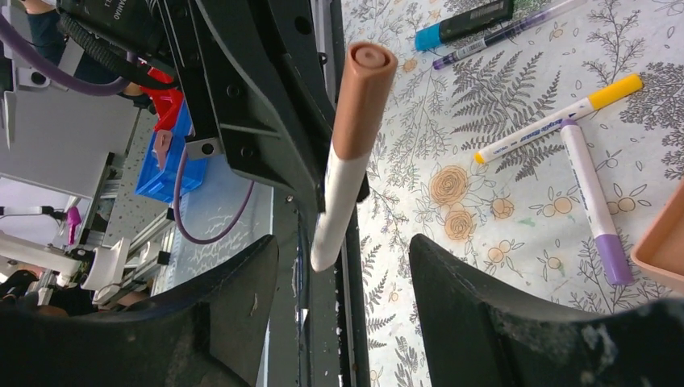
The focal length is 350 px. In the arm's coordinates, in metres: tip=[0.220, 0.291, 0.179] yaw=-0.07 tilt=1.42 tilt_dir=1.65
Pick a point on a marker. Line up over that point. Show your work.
Marker: at (630, 84)
Going straight down, the gripper lands at: (343, 240)
Error right in the picture ≈ 0.118 m
Error up in the picture ≈ 0.129 m
Picture right, in the arm's axes = (cos(yaw), sin(yaw)) = (cos(-0.07), sin(-0.07)) = (0.998, -0.070)
Picture up, in the arm's axes = (-sin(yaw), cos(yaw)) = (0.070, 0.998)
Move = error right × picture right + error up × picture up = 0.118 × (0.998, -0.070) + 0.129 × (0.070, 0.998) = (0.127, 0.120) m
Target = tip + move = (0.220, 0.291) + (0.127, 0.120) = (0.347, 0.411) m
Distance to move = √(0.127² + 0.120²) = 0.175 m
Lined up to begin with (within 0.02 m)? 0.175 ≥ 0.02, so no
